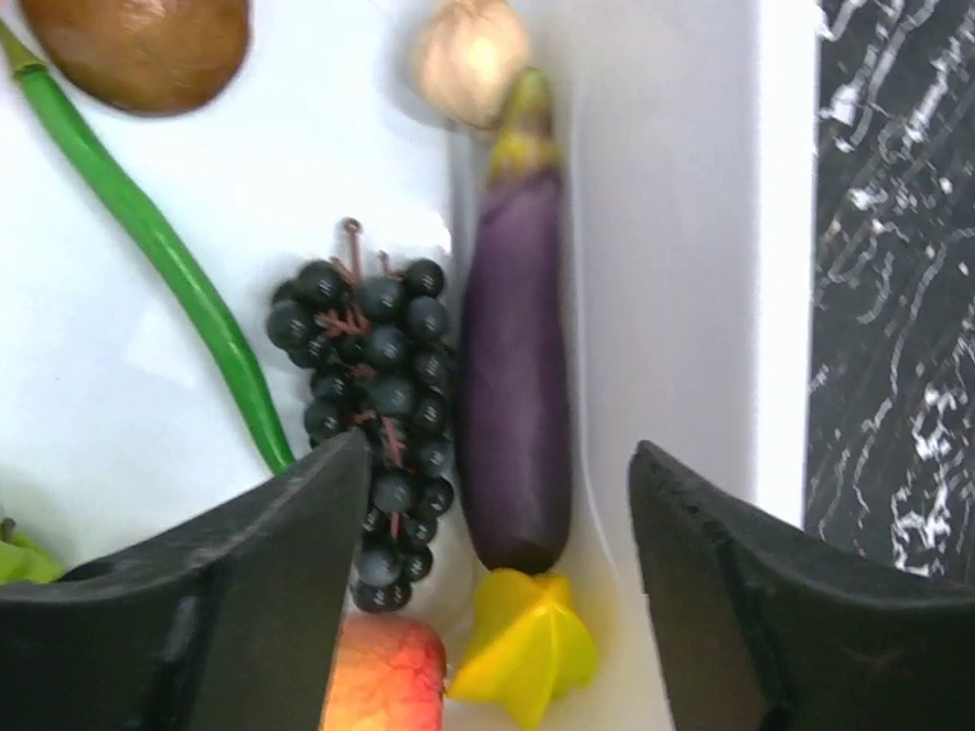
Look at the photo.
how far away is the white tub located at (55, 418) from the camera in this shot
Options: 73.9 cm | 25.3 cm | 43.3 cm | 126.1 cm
25.3 cm
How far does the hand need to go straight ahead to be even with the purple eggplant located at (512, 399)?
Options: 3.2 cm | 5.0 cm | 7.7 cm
7.7 cm
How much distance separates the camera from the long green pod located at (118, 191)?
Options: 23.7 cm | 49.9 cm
23.7 cm
